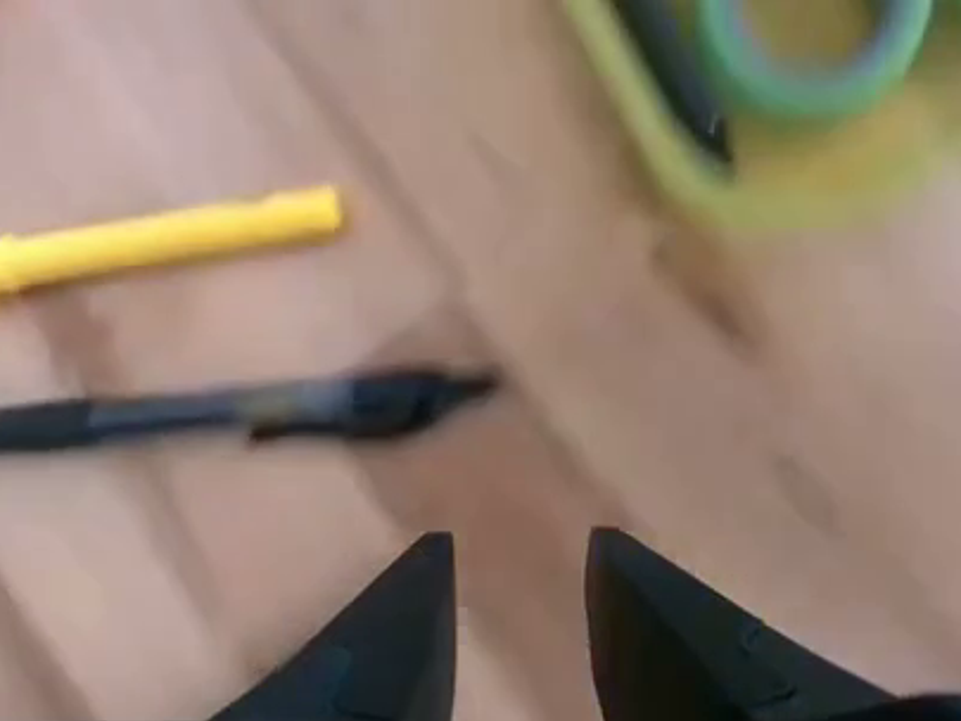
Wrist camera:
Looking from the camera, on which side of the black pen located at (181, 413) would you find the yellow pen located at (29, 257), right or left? left
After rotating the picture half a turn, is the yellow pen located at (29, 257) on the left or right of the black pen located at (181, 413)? right
